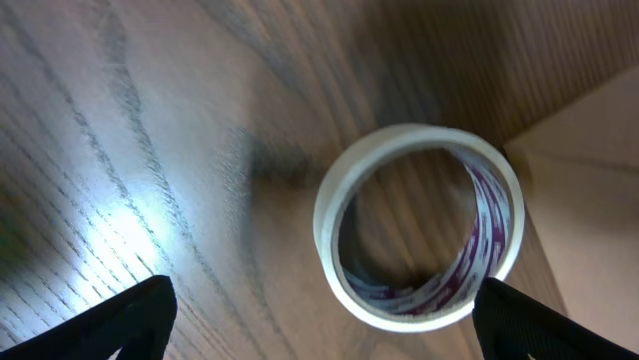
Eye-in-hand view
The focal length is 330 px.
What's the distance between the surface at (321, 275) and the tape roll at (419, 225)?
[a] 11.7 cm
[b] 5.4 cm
b
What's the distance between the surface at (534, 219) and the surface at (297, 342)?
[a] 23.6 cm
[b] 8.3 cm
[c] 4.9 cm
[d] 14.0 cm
d
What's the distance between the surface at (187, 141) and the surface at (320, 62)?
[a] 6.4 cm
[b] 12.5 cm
a
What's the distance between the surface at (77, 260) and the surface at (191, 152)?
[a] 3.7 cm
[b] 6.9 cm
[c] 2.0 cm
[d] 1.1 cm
b
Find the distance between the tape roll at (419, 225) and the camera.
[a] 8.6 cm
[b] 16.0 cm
b
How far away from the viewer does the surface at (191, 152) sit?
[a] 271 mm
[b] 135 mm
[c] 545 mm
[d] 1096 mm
b
